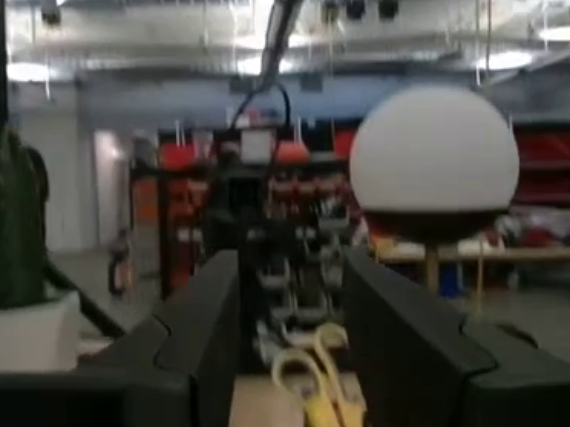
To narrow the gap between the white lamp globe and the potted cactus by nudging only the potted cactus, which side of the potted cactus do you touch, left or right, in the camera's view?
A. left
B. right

A.

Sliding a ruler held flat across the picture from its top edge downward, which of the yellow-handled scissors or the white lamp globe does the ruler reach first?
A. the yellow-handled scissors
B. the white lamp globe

B.

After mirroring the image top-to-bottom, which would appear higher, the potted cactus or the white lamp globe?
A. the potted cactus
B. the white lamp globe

A.

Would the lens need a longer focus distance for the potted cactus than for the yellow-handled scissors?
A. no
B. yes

B.

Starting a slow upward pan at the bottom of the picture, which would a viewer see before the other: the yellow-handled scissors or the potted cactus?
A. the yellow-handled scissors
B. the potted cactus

A.

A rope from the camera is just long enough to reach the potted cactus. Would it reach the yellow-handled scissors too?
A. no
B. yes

B.

